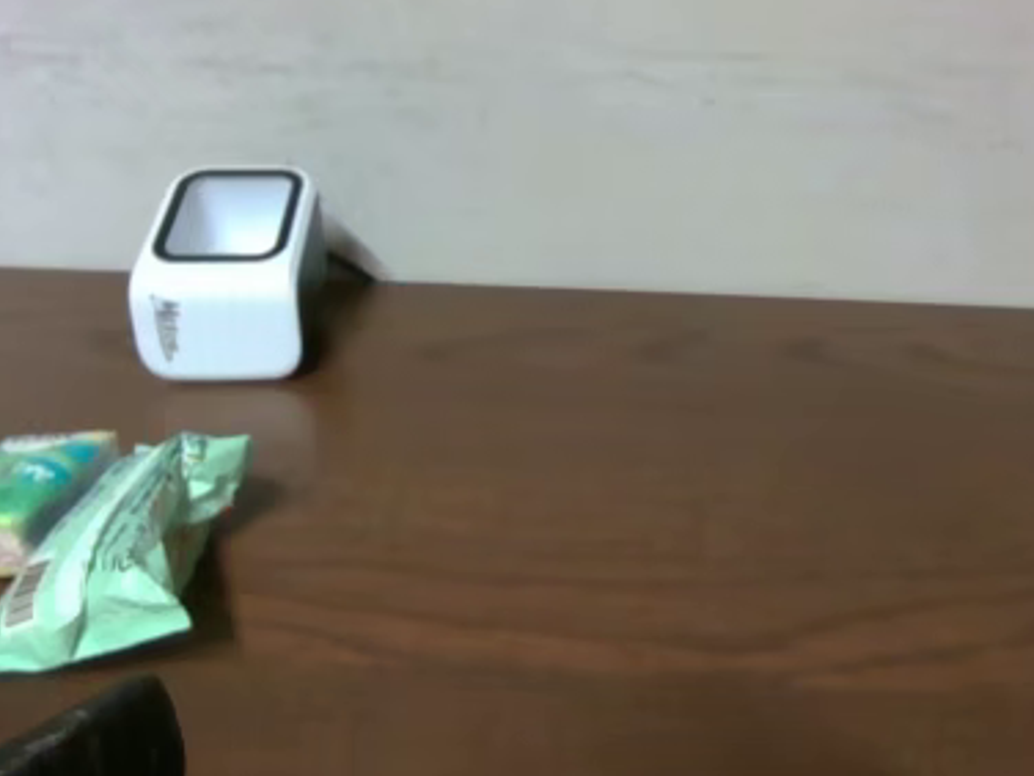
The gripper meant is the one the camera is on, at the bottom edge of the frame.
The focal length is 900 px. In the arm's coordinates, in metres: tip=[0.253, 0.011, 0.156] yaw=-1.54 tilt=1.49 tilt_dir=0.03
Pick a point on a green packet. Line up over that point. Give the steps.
Green packet: pixel (92, 595)
Spot straight below the gripper: below the picture
Offset right in the picture ≈ -0.177 m
Offset up in the picture ≈ 0.164 m
Picture right, in the arm's axes = (cos(yaw), sin(yaw)) = (cos(-1.54), sin(-1.54)) = (0.031, -1.000)
Picture up, in the arm's axes = (-sin(yaw), cos(yaw)) = (1.000, 0.031)
Move = offset right × picture right + offset up × picture up = -0.177 × (0.031, -1.000) + 0.164 × (1.000, 0.031) = (0.159, 0.182) m
Target = tip + move = (0.253, 0.011) + (0.159, 0.182) = (0.412, 0.193) m
Length of the move = √(0.159² + 0.182²) = 0.242 m
Lined up before the move (within 0.02 m)? 0.242 ≥ 0.02, so no
